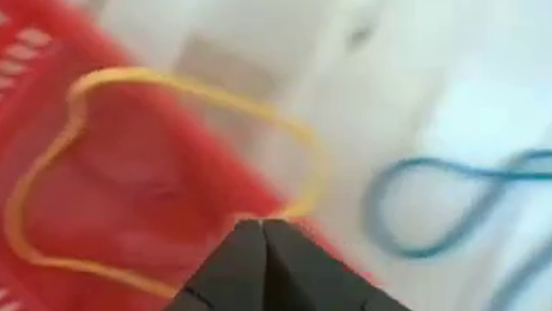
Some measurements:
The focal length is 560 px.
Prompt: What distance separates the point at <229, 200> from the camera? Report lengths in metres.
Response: 0.200 m

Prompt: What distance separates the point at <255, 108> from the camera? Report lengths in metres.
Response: 0.204 m

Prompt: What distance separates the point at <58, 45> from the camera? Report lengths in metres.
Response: 0.200 m

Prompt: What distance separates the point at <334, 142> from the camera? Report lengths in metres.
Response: 0.205 m

